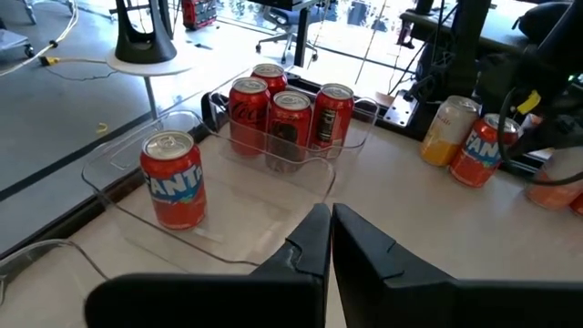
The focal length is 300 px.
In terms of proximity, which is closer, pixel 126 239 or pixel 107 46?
pixel 126 239

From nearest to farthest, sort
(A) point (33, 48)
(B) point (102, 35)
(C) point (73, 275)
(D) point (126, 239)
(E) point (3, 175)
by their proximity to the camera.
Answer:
1. (C) point (73, 275)
2. (D) point (126, 239)
3. (E) point (3, 175)
4. (A) point (33, 48)
5. (B) point (102, 35)

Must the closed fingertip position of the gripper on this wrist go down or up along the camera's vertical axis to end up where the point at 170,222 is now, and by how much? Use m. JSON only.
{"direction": "down", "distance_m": 0.053}

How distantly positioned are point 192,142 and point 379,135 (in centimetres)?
41.5

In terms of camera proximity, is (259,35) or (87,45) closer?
(87,45)

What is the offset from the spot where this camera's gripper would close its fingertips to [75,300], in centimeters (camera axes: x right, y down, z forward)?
(-24.6, 12.4, 20.4)

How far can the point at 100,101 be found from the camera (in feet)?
7.21

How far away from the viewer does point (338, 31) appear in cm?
356.2

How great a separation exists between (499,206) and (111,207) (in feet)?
2.02

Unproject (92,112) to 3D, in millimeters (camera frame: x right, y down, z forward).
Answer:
(-1434, -387, 2077)

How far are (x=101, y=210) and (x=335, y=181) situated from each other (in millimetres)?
352

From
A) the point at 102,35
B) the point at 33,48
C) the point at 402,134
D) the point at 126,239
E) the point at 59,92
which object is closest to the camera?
the point at 126,239

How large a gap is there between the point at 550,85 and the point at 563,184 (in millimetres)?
182

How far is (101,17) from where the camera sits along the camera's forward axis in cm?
354.7

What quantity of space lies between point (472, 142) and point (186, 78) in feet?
8.47

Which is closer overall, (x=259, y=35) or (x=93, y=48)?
(x=93, y=48)

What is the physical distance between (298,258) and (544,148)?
0.48 m

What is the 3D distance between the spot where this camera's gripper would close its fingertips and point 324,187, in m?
0.38

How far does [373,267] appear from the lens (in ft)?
0.20

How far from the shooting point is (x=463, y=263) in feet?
1.32

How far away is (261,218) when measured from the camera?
425 mm

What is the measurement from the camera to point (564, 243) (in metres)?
0.45

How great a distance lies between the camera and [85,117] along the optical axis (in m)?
2.03

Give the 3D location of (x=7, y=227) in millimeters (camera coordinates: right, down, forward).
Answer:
(-1305, 275, 1332)

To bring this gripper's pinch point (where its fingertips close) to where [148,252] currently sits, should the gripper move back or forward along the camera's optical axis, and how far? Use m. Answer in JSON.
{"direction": "forward", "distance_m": 0.256}

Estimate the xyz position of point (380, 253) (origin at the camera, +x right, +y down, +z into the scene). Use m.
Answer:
(0.020, 0.020, 0.067)

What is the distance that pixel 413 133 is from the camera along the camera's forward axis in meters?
0.63
